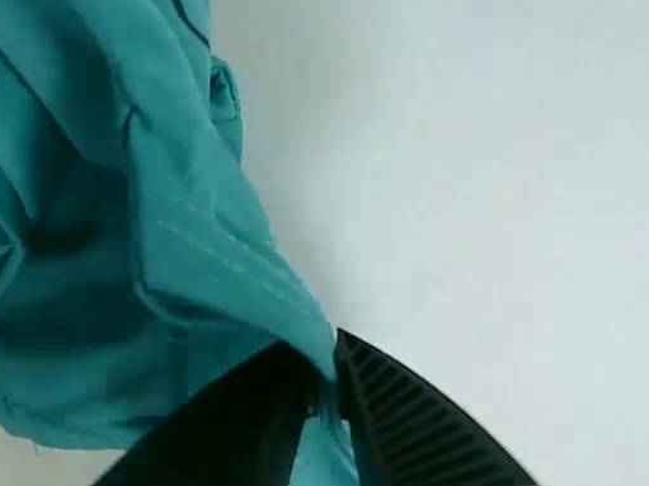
Depth to pixel 381,136, please. About 187 millimetres.
How far into the scene is pixel 629,150, counting from the camera? About 191 millimetres.
Pixel 501,306 and pixel 621,22: distance? About 102 millimetres.
I'd like the distance from the camera to pixel 621,22. About 186 millimetres.
What's the distance between pixel 381,136 and pixel 33,458? About 153 millimetres.
Need depth of pixel 1,473 from the camera. About 190 millimetres.
At what distance from the camera does pixel 602,433 appear? About 199 millimetres.
